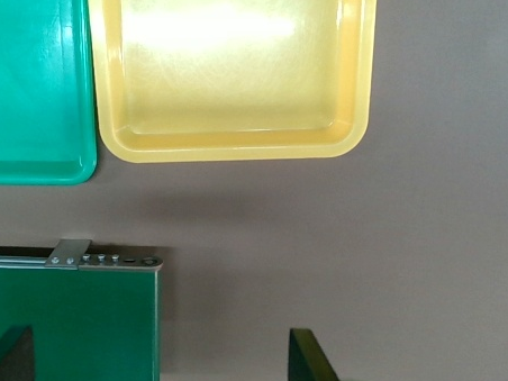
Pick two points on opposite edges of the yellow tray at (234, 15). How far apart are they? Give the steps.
Actual span: about 26.3 cm
Edges: (92, 35), (372, 35)
Span in pixels = 372 - 92 = 280 px
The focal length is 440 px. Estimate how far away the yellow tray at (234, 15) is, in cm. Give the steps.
Distance from the camera = focal length * actual span / span in pixels = 440 * 26.3 / 280 = 41.3 cm
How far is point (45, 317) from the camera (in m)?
0.438
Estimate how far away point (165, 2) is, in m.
0.424
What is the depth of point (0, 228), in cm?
48.5
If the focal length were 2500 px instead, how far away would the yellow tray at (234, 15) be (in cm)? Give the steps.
Distance from the camera = focal length * actual span / span in pixels = 2500 * 26.3 / 280 = 234.8 cm
